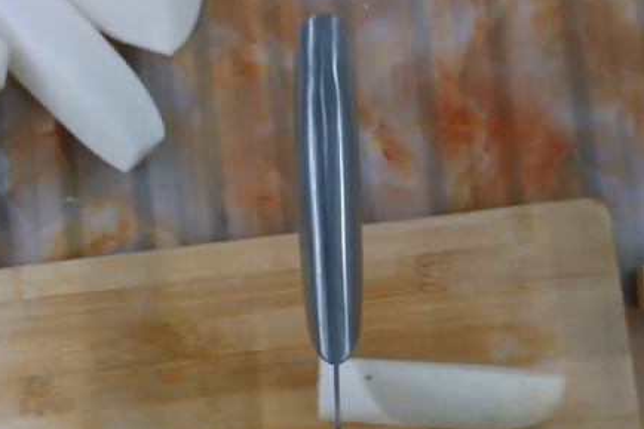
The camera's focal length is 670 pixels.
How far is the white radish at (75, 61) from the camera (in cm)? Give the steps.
Actual span ≈ 4.8 cm
Edges: (38, 99), (101, 36)
Apparent span = √((101 - 38)² + (99 - 36)²) = 89 px
Distance from the camera = focal length × actual span / apparent span = 670 × 4.8 / 89 = 36.1 cm
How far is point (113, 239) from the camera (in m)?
0.37
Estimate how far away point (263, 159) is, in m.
0.37
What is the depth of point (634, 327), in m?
0.35
